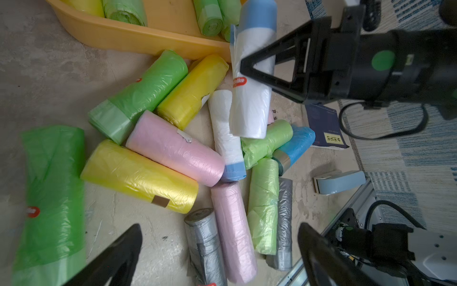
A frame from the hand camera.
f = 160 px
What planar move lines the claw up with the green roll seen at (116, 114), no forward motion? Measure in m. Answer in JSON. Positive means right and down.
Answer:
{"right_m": -0.122, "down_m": -0.027}
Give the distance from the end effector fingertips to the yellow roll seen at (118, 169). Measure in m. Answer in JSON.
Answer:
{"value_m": 0.136}
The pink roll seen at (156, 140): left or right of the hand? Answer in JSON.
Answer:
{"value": "left"}
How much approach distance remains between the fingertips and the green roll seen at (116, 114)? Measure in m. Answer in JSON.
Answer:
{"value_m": 0.116}
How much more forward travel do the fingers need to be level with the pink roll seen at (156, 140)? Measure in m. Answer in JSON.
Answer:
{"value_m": 0.112}
